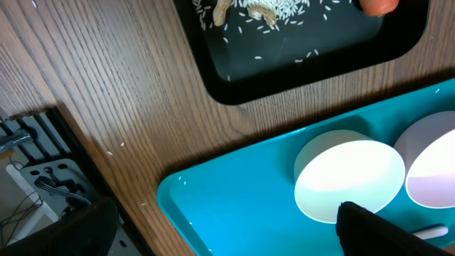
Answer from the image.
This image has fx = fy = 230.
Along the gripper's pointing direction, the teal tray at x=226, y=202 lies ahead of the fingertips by 17.9 cm.
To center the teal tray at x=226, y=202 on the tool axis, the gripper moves 0.2 cm left and 16.7 cm down.
